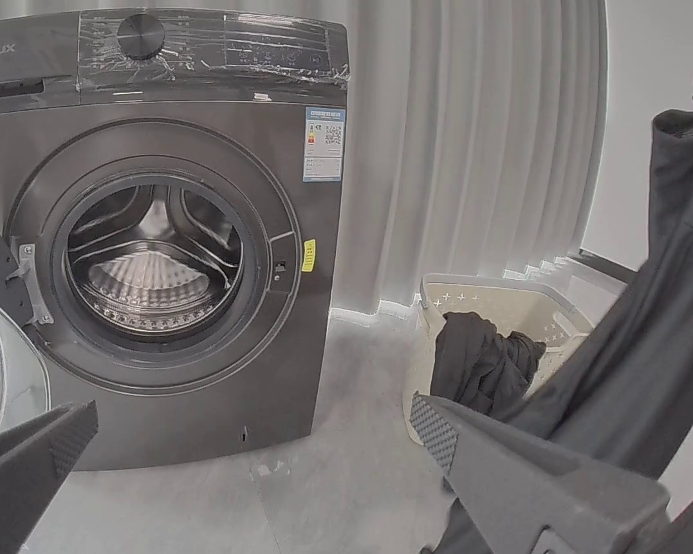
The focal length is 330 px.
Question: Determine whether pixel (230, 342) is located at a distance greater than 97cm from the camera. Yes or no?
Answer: No.

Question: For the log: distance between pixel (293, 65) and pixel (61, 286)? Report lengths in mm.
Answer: 455mm.

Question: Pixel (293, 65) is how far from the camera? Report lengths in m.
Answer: 0.390m.

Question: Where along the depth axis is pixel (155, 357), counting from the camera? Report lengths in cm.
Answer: 48.5cm.

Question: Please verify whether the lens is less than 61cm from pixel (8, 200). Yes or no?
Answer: Yes.

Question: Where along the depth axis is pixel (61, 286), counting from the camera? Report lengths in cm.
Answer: 36.0cm.

